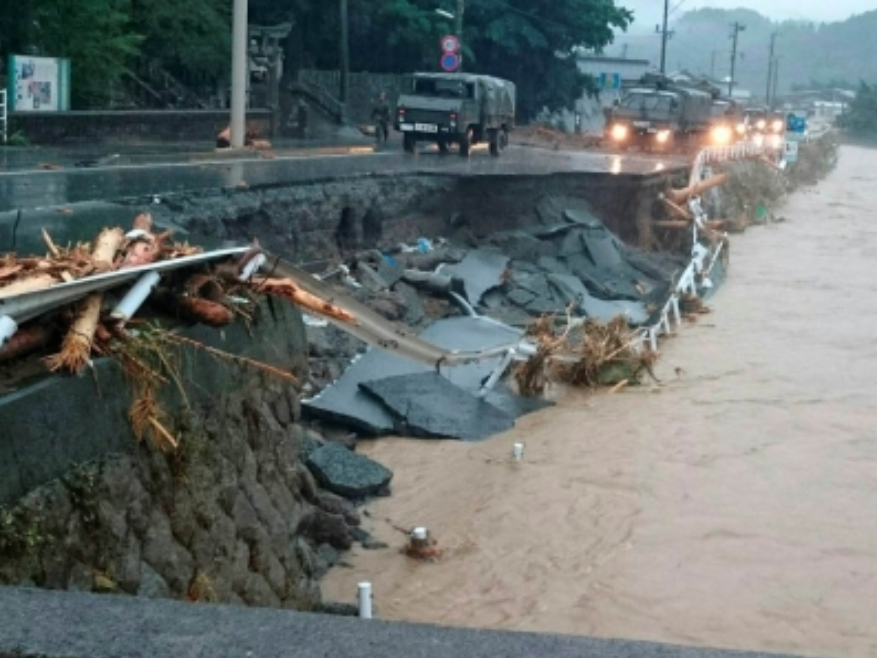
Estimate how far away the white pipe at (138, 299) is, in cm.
568.0
